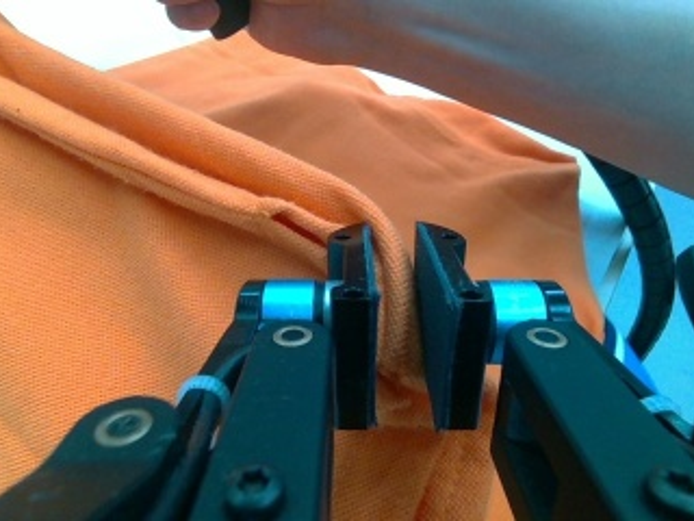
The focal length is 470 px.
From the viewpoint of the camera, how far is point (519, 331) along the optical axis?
0.07 meters

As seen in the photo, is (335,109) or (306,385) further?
(335,109)

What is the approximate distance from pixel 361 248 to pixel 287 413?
49 mm

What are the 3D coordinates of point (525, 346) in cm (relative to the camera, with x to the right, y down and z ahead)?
(2.7, 1.3, 7.1)

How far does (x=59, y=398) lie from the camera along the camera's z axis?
14.1cm

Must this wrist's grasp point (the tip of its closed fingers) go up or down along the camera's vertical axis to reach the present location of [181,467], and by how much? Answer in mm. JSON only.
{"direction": "down", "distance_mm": 22}

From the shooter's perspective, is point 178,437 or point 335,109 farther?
point 335,109

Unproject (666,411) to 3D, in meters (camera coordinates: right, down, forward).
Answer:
(0.044, 0.021, 0.063)

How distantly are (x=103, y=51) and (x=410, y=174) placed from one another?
235 mm

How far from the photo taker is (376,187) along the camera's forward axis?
248 millimetres

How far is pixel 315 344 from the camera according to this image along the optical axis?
7.1 cm

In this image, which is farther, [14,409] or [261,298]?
[14,409]

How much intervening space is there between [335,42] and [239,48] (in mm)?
158

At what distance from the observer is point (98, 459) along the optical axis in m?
0.05

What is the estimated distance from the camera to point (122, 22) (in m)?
0.36

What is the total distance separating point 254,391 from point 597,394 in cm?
4.4

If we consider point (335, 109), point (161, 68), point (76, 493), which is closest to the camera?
point (76, 493)

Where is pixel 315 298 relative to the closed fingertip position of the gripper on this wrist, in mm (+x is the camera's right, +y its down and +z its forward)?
(-17, 5, -23)

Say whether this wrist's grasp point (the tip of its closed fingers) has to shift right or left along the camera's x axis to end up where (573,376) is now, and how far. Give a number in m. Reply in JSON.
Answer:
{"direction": "right", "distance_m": 0.020}

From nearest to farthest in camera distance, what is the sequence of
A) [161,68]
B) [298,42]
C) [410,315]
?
[410,315], [298,42], [161,68]

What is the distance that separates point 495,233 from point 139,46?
28.2 cm

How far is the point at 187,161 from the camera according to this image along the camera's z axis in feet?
0.49

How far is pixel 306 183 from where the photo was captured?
13.1 centimetres

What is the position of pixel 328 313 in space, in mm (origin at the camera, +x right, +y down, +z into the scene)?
(-3, 10, 86)

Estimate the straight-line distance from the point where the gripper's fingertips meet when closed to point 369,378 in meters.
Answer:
0.03

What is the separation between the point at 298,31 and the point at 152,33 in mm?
207

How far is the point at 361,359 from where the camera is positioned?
86mm
